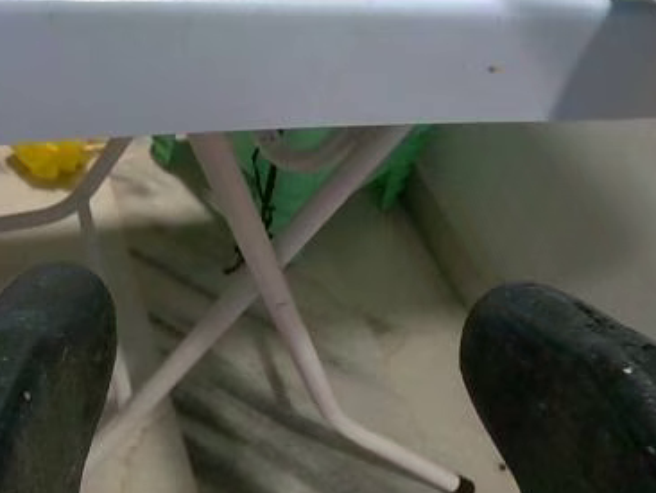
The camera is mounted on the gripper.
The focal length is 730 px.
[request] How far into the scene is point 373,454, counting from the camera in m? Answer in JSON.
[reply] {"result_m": 0.959}
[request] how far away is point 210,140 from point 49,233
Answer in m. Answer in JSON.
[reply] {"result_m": 0.691}
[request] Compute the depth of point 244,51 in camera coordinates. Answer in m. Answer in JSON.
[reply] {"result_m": 0.190}
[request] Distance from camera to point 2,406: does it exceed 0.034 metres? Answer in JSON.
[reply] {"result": true}
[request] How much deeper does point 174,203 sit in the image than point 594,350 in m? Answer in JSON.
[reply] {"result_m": 1.105}
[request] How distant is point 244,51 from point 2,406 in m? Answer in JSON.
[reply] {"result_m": 0.145}
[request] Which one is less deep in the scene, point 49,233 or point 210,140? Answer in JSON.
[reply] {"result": "point 210,140"}
